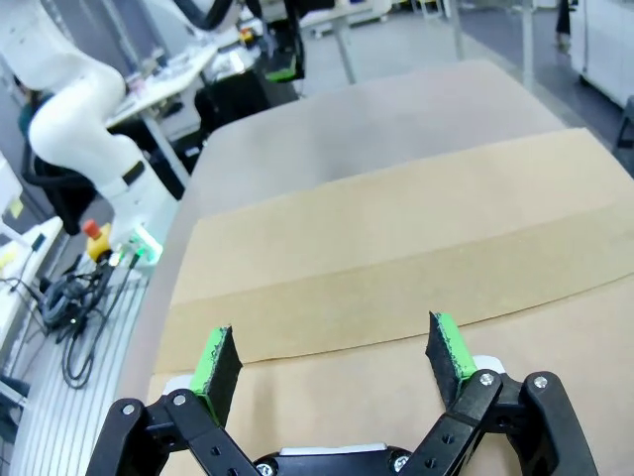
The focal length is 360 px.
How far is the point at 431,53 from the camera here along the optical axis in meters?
2.555

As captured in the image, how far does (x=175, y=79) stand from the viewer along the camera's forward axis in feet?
4.992

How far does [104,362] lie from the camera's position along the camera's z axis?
53.8cm

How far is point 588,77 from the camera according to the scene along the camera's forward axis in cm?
177.0

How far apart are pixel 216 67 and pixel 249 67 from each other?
0.173m

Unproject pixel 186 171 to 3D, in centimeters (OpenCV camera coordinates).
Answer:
(-74.7, -42.7, 194.0)

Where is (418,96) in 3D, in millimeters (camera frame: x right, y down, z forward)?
(164, -243, 540)

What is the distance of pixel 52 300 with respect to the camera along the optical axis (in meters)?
0.651

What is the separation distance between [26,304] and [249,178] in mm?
691

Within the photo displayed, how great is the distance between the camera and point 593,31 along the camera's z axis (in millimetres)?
1478

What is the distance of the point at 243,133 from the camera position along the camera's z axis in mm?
633

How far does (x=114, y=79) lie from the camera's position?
559 millimetres

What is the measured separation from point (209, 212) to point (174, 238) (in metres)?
0.059

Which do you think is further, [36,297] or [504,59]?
[504,59]

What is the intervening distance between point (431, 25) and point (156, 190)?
3555 millimetres

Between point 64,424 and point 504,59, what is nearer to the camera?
point 64,424

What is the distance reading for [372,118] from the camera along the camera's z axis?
0.530 meters

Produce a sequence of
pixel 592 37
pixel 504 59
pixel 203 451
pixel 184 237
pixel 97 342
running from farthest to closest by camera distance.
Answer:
pixel 504 59, pixel 592 37, pixel 97 342, pixel 184 237, pixel 203 451

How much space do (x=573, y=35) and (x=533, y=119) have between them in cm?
235.9

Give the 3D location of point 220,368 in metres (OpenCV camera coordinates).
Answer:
(-0.034, 0.043, 0.119)

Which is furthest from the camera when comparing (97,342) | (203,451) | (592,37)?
(592,37)

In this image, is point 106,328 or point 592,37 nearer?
point 106,328

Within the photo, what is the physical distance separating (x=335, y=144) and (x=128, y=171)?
37.1cm
